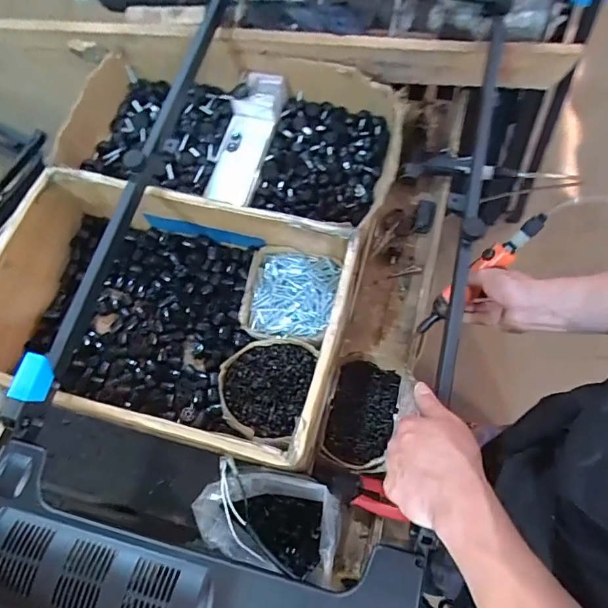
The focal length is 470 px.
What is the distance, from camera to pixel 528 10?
81.0cm

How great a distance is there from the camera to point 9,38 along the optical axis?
0.935 meters

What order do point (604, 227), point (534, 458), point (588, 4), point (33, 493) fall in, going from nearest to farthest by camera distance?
point (33, 493)
point (534, 458)
point (604, 227)
point (588, 4)

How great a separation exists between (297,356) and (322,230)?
0.639ft

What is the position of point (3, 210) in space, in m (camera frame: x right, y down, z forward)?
(-0.990, -0.308, 1.561)

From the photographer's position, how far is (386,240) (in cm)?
91.5

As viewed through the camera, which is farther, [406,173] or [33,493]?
[406,173]

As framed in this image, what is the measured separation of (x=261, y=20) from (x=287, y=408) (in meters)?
0.744

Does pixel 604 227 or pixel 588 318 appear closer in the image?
pixel 588 318

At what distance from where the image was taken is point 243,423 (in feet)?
2.283

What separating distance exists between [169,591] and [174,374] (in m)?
0.358

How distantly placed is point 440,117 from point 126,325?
0.819 m

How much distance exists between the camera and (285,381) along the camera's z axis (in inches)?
28.31

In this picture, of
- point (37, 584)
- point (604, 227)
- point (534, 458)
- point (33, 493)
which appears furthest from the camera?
point (604, 227)

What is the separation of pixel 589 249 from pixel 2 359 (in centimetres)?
90.1

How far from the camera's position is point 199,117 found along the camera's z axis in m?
0.963

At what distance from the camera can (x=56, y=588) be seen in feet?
1.539

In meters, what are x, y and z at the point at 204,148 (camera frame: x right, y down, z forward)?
(-0.199, -0.311, 0.950)

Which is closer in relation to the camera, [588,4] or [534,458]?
[534,458]

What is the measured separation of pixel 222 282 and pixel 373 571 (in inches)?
19.98

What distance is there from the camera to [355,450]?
71.4cm

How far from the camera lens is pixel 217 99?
3.174 feet

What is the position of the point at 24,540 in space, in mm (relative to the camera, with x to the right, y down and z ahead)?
(-293, 247, 496)
